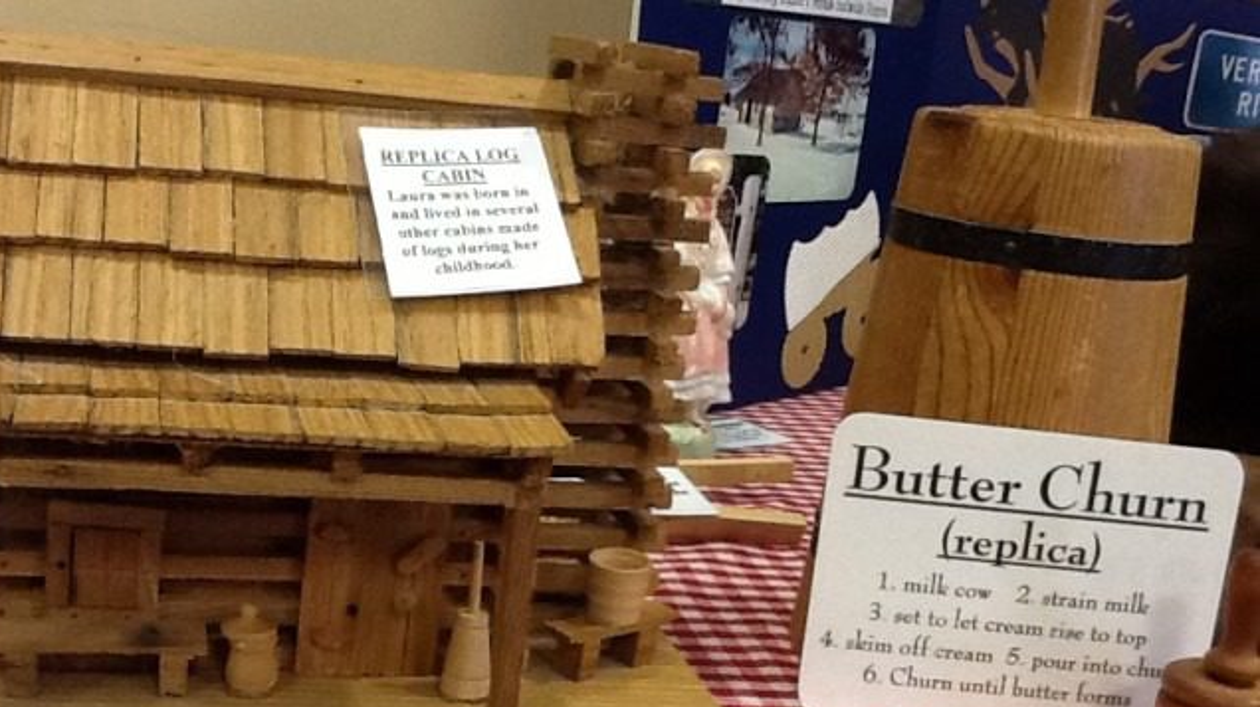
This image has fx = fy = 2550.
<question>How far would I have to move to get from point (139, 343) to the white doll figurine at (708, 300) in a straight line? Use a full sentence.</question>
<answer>The distance from point (139, 343) to the white doll figurine at (708, 300) is 2 feet.</answer>
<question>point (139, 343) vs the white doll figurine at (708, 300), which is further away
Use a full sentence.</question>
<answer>Given point (139, 343) and the white doll figurine at (708, 300), the farther one from the lens is the white doll figurine at (708, 300).</answer>
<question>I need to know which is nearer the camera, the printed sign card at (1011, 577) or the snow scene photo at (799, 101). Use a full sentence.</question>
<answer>Checking the printed sign card at (1011, 577) against the snow scene photo at (799, 101), the one with less depth is the printed sign card.</answer>
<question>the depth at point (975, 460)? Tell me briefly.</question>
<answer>The camera sees point (975, 460) at a depth of 4 feet.</answer>
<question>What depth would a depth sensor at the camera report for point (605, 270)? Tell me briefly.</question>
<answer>Point (605, 270) has a depth from the camera of 4 feet.</answer>
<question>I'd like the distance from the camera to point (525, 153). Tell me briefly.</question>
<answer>The picture puts point (525, 153) at a depth of 4 feet.</answer>
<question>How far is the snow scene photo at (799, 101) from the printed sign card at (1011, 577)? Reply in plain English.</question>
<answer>Straight-line distance, the snow scene photo at (799, 101) to the printed sign card at (1011, 577): 2 feet.</answer>
